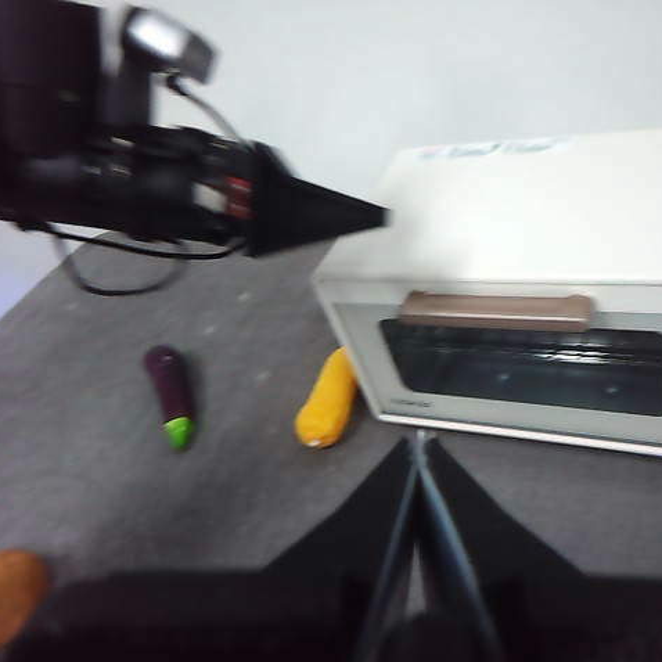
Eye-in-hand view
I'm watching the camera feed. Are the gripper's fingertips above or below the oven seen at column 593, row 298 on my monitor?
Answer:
Below
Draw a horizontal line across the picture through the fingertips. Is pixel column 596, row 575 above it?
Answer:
No
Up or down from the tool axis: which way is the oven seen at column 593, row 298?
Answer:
Down
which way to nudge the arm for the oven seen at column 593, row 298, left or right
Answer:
Right
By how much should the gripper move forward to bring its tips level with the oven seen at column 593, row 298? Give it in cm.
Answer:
Approximately 27.1 cm
